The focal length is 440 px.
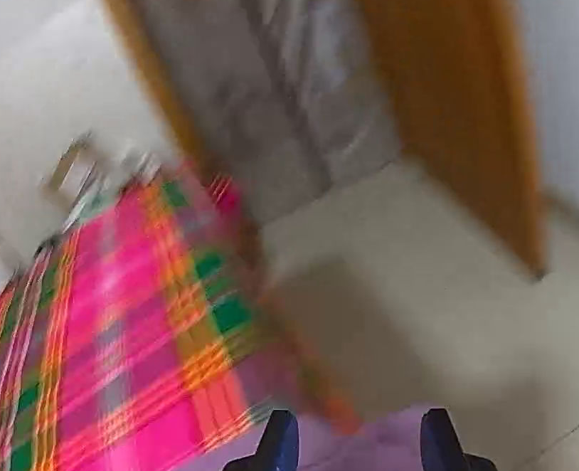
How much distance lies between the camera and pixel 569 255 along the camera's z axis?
1066mm

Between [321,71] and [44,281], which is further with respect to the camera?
[321,71]

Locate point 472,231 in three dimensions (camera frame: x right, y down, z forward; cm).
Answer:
(59.1, -2.4, 133.3)

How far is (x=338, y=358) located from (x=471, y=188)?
661mm

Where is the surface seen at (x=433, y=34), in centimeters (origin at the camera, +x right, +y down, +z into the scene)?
(36.0, -55.8, 104.6)

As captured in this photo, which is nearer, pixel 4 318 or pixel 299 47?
pixel 4 318

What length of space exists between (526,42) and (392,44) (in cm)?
48.5

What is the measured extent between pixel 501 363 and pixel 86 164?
132.6 cm

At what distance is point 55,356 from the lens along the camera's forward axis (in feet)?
1.084

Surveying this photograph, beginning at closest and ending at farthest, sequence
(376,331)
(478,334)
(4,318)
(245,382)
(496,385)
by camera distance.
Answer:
(245,382), (4,318), (496,385), (478,334), (376,331)

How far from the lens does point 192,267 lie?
0.341 metres

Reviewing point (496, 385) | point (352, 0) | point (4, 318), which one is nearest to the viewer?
point (4, 318)

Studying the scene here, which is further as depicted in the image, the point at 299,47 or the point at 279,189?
the point at 279,189

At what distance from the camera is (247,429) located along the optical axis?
0.610 feet

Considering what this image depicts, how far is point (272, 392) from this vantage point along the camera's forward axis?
20.8 cm

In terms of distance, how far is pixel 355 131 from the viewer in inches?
75.79

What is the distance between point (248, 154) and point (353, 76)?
0.563 meters

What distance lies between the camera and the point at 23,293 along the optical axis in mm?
507

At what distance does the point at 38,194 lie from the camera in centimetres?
142.8

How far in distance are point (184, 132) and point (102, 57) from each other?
0.413 m

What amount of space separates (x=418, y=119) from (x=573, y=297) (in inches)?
33.12

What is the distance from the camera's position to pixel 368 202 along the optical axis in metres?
1.743

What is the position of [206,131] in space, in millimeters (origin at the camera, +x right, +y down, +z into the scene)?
(-346, -431, 1741)
